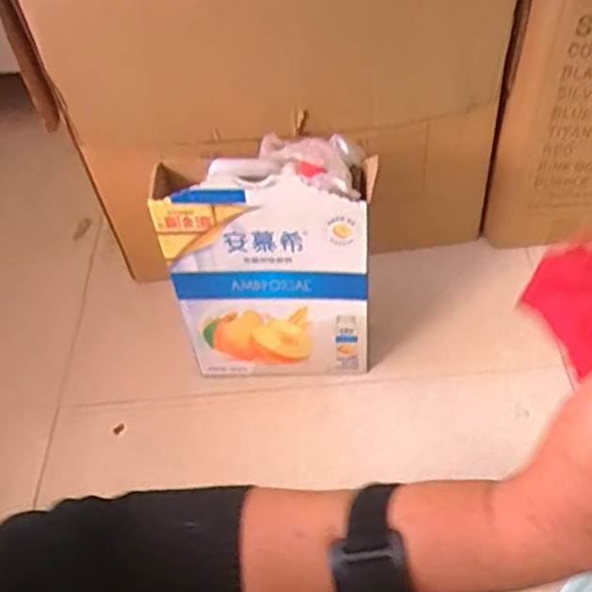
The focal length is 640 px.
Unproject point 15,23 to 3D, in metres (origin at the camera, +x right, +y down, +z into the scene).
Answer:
(-0.352, -0.341, 0.919)

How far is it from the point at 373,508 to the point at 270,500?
0.052 m

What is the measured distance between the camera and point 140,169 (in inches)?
39.23

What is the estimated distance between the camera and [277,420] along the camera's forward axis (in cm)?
96.7

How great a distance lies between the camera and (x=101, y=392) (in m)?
1.006

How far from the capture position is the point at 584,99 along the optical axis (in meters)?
0.925

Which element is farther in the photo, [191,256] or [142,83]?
[142,83]

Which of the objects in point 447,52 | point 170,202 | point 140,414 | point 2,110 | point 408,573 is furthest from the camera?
point 2,110

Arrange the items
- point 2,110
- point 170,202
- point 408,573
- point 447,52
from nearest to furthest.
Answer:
point 408,573
point 170,202
point 447,52
point 2,110

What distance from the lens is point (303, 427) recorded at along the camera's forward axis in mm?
953

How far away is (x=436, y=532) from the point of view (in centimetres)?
26.1

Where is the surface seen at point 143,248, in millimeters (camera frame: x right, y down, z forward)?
(-250, -73, 1129)

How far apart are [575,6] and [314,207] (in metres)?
0.437

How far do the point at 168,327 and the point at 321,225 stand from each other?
1.089 ft

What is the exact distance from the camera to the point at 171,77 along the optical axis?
95.7 centimetres

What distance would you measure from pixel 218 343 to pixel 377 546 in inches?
28.74

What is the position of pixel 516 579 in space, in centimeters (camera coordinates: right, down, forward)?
(9.3, 12.0, 24.8)

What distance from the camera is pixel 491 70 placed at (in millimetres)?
928

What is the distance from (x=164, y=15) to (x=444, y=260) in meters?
0.563

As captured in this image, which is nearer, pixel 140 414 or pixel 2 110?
pixel 140 414

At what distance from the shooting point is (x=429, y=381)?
0.965 meters

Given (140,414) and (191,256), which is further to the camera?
(140,414)

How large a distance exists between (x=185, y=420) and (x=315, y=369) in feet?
0.707
